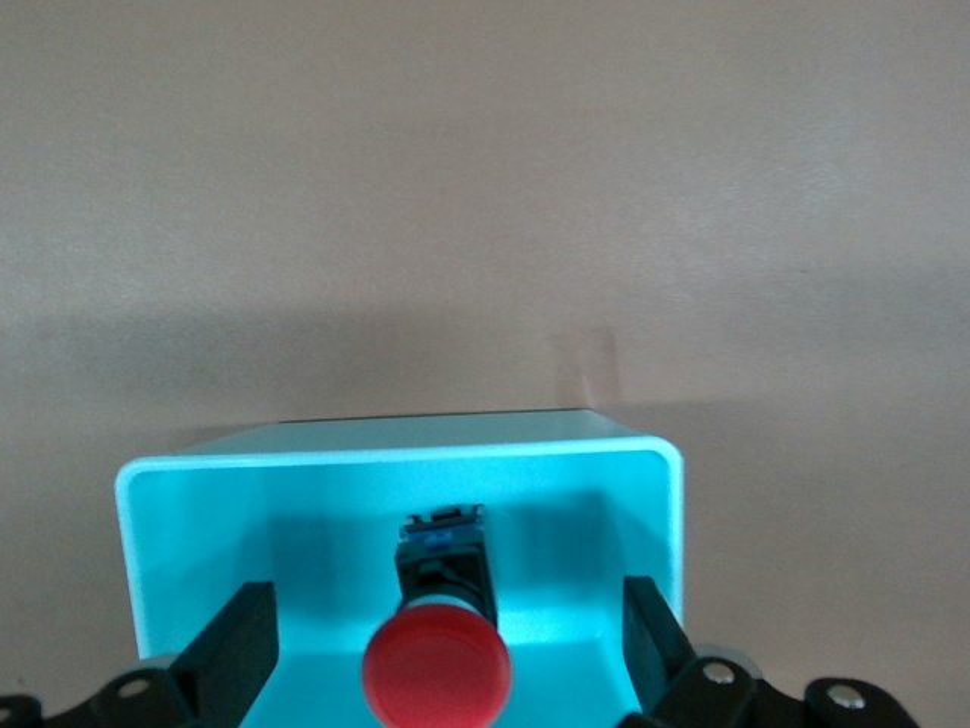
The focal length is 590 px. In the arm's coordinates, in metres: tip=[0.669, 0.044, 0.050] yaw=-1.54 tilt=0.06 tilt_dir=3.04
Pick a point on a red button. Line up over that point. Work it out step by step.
Red button: at (435, 669)
Spot straight below the gripper: (452, 592)
Offset right in the image ~ -0.003 m
Offset up in the image ~ -0.013 m
Image right, in the arm's axes = (cos(yaw), sin(yaw)) = (cos(-1.54), sin(-1.54)) = (0.031, -1.000)
Image up, in the arm's axes = (-sin(yaw), cos(yaw)) = (1.000, 0.031)
Move = offset right * image right + offset up * image up = -0.003 * (0.031, -1.000) + (-0.013) * (1.000, 0.031) = (-0.013, 0.003) m
Target = tip + move = (0.669, 0.044) + (-0.013, 0.003) = (0.656, 0.047) m
Length of the move = sqrt((-0.013)**2 + 0.003**2) = 0.013 m
Lined up before moving (within 0.02 m)? 0.013 < 0.02, so yes
